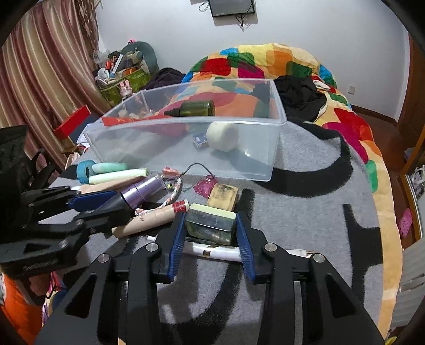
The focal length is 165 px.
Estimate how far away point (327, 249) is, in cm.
10.4
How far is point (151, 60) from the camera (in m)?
1.396
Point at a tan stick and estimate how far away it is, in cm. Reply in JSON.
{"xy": [151, 220], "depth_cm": 13.8}
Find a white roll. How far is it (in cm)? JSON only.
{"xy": [222, 136], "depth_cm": 14.0}
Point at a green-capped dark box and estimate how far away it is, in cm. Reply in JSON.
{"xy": [211, 223], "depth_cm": 11.0}
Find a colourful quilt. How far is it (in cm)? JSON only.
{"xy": [279, 63], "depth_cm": 61.4}
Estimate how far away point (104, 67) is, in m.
1.382
